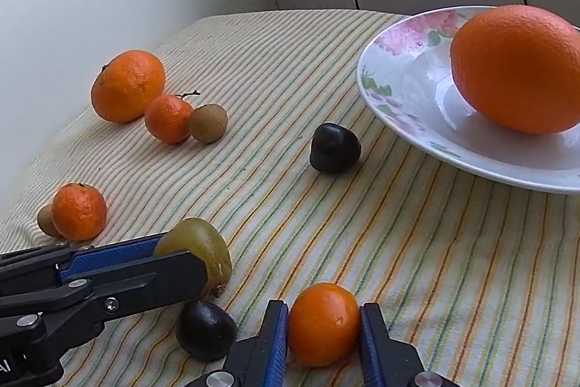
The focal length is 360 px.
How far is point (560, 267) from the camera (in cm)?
12.0
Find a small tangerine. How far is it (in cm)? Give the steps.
Pixel: (323, 324)
Endpoints: (323, 282), (323, 367)
Size in pixels = 367 - 282 = 85 px
True size ≈ 2.8 cm
Depth = focal length · true size / size in pixels = 360 · 2.8 / 85 = 11.9 cm
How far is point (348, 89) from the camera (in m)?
0.226
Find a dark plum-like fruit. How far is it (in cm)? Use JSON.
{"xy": [206, 329], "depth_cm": 12.2}
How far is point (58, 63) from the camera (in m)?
0.307
